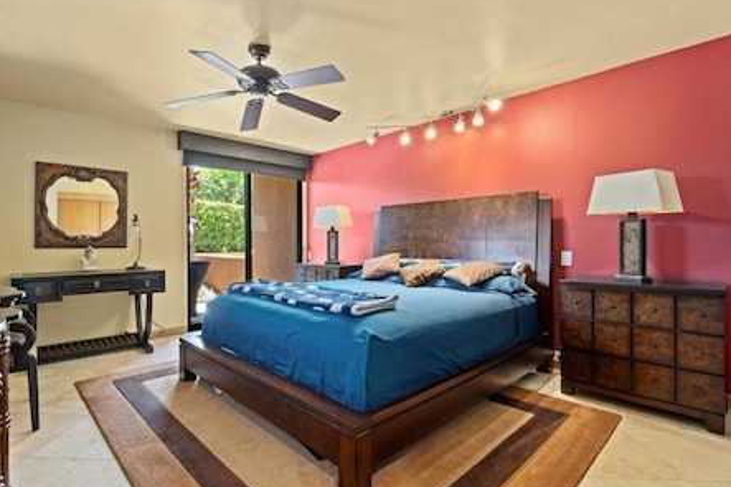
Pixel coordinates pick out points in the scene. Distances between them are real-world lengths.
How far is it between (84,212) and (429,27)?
3997 mm

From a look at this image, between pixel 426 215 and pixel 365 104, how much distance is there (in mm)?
1356

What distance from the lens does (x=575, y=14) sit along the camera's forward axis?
8.76 feet

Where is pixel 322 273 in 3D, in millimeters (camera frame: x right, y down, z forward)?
(-563, 381, 5179)

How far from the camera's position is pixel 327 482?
199 centimetres

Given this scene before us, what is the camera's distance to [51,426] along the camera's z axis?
248cm

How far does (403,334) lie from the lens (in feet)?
7.13

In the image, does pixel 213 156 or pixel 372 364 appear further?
pixel 213 156

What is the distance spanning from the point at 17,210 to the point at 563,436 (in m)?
5.09

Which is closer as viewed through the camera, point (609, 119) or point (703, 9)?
point (703, 9)

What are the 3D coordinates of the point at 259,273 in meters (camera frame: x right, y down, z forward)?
(-1.63, 0.46, 6.19)

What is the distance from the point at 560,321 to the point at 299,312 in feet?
7.20

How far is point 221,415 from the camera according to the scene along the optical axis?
266cm

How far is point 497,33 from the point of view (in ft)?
9.43

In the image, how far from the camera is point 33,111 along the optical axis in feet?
13.1

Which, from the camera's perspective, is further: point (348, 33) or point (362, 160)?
point (362, 160)

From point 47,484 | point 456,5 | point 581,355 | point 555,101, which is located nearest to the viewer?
point 47,484

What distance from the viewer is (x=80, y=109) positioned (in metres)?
4.17

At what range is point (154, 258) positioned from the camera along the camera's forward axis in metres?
4.88

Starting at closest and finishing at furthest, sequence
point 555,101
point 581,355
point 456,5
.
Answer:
point 456,5
point 581,355
point 555,101

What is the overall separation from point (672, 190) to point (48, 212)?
5.50 metres

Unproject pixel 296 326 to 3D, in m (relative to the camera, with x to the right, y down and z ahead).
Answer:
(-0.41, 0.48, 2.36)

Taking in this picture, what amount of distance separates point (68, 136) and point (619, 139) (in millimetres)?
5243
